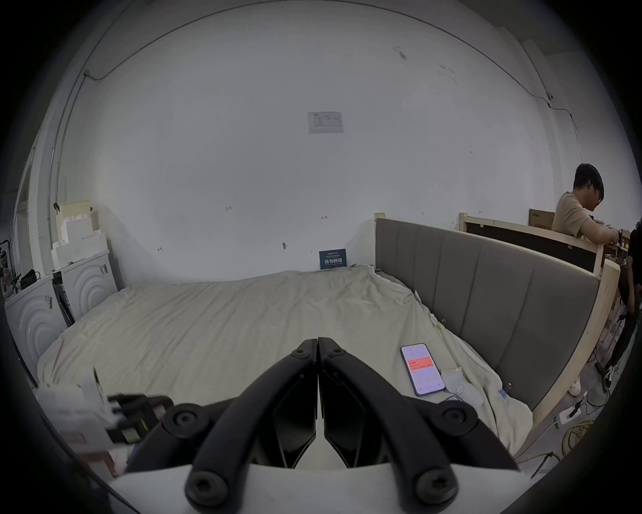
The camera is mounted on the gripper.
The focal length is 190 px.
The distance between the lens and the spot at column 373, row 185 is 117.3 cm.
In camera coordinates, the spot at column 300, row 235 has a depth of 120.1 cm.
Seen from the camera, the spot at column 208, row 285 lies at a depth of 105.5 cm.
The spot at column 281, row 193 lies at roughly 112.2 cm from the camera.
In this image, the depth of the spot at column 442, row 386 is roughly 31.6 cm.
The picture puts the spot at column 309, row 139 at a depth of 105.3 cm.
